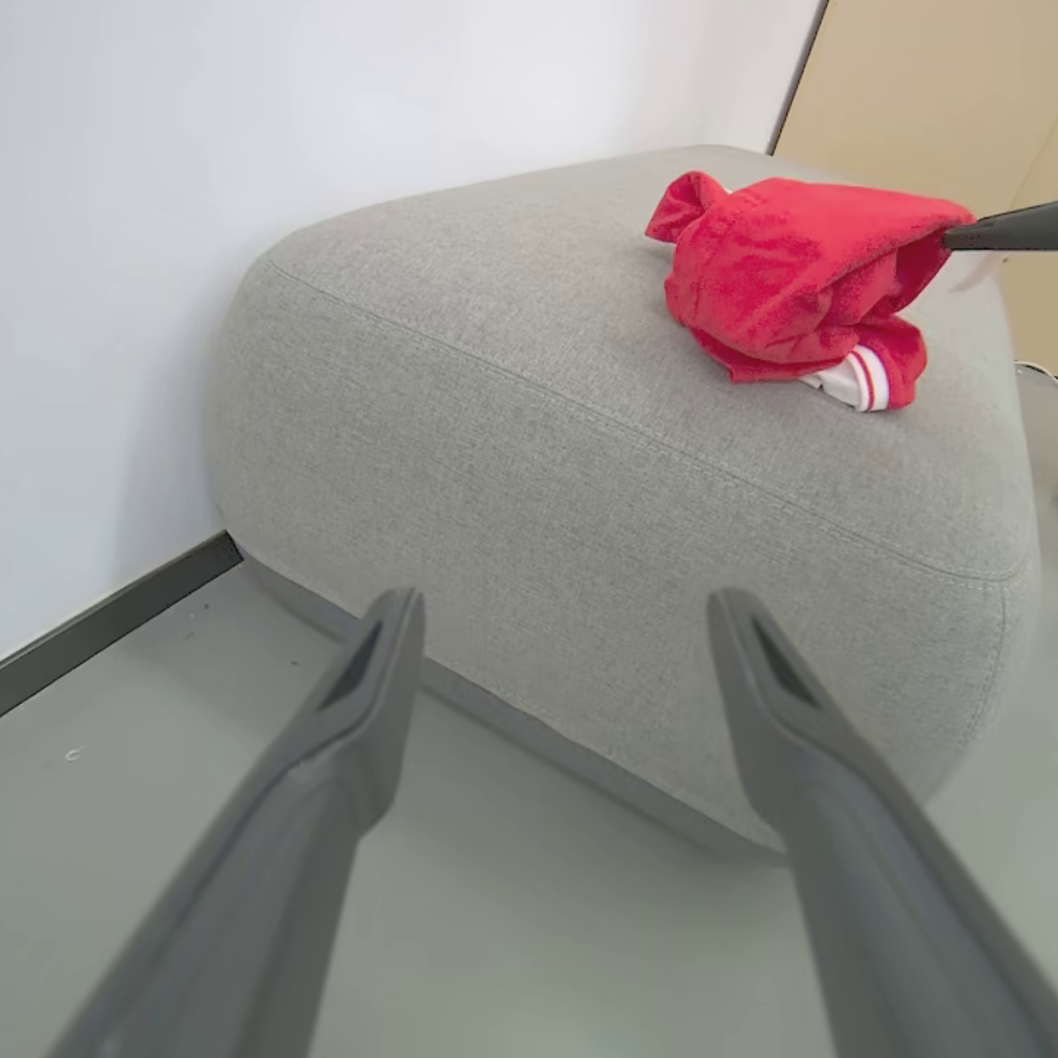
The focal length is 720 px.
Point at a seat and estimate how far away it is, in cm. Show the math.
Position in the image: (595, 443)
Edge pixels: (293, 232), (1022, 668)
Size in the image = √((1022 − 293)² + (668 − 232)²) = 849 px
True size ≈ 50.3 cm
Depth = focal length × true size ÷ size in the image = 720 × 50.3 ÷ 849 = 42.7 cm
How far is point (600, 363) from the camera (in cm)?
40.3
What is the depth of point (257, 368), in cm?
44.3
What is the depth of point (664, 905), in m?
0.500
